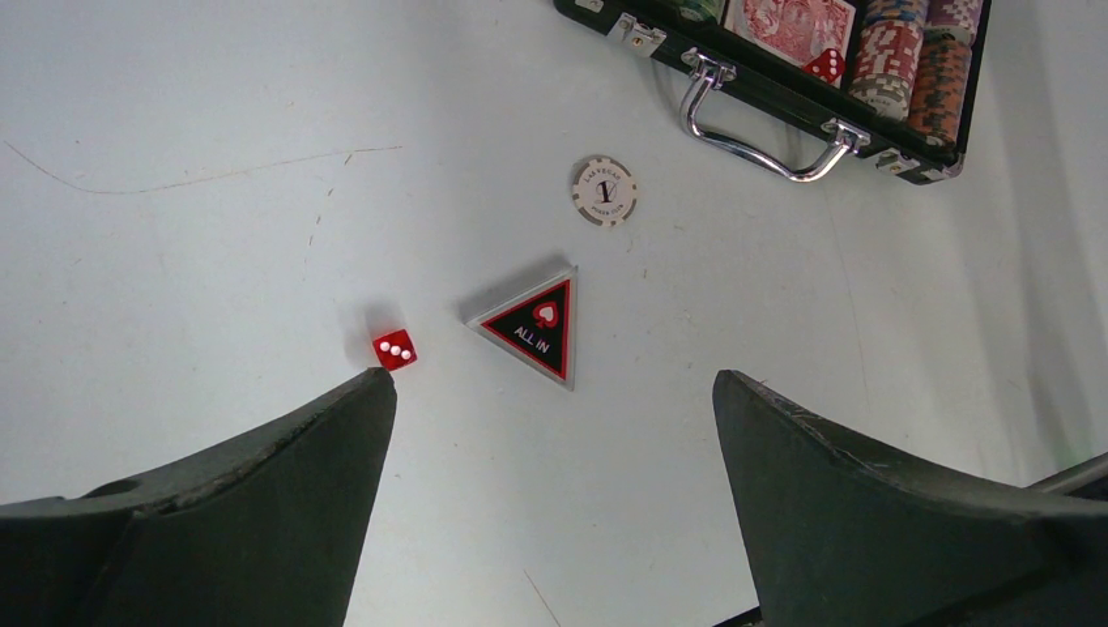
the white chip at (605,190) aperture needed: 3.9 centimeters
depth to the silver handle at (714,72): 32.3 centimeters
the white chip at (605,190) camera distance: 32.9 centimeters
